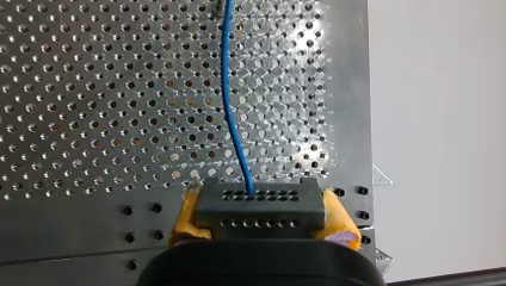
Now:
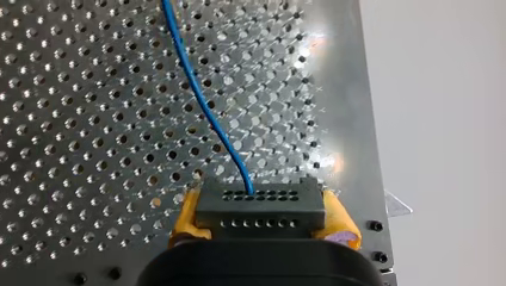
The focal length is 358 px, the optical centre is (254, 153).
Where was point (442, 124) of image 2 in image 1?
[422, 116]
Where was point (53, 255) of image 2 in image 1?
[107, 190]
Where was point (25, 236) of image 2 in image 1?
[86, 172]
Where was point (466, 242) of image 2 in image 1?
[431, 212]
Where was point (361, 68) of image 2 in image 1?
[364, 64]
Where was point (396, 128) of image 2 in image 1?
[386, 115]
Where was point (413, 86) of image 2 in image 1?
[403, 83]
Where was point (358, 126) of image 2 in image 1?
[357, 111]
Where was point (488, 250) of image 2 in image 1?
[448, 221]
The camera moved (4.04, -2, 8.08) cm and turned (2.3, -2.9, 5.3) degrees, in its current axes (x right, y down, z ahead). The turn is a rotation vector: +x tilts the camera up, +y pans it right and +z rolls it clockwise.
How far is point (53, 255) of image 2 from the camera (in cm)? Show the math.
Same point in image 1: (107, 190)
Lens distortion: small
Corrected for the turn = (107, 190) rotated by (-2.3, 2.9, -5.3) degrees = (132, 216)
Shift in x = 132 - 53 = 79 px
Pixels from centre = 132 - 254 = -122 px
Depth = (focal length × move right - pixels from centre × move ahead) / shift = (358 × 4.04 - (-122) × 8.08) / 79 = (1446.32 - (-985.76)) / 79 = 2432.08 / 79 = 30.8 cm
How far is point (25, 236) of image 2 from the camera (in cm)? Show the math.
Same point in image 1: (86, 172)
Lens distortion: small
Corrected for the turn = (86, 172) rotated by (-2.3, 2.9, -5.3) degrees = (110, 200)
Shift in x = 110 - 25 = 85 px
Pixels from centre = 110 - 254 = -144 px
Depth = (focal length × move right - pixels from centre × move ahead) / shift = (358 × 4.04 - (-144) × 8.08) / 85 = (1446.32 - (-1163.52)) / 85 = 2609.84 / 85 = 30.7 cm
